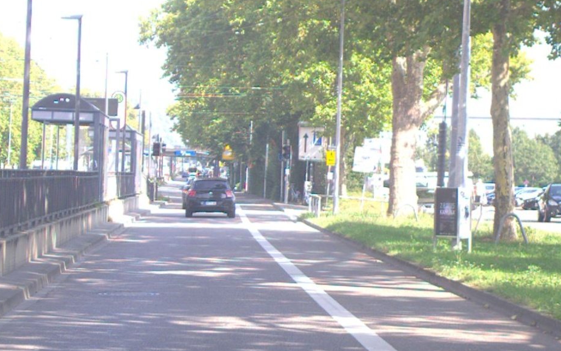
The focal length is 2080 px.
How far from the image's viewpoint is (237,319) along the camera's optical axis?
2046 centimetres

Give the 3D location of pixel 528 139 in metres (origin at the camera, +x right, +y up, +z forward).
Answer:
(5.32, 0.78, 44.67)

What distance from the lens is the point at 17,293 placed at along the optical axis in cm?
2199

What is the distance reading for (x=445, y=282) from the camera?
28.1 meters

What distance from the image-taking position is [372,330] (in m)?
19.1

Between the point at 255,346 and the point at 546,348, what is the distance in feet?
8.15

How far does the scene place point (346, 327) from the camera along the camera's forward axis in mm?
19773

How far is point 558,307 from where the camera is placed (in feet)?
69.9

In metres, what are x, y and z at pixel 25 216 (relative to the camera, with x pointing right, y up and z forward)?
(-3.62, -0.58, 29.46)

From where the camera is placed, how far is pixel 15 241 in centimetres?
2637

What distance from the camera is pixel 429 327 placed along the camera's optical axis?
19.9 metres

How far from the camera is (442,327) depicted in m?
20.0

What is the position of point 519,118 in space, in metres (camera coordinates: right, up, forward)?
(5.12, 1.21, 44.67)

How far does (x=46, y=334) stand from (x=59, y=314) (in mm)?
2556

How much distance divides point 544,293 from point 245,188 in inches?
1969
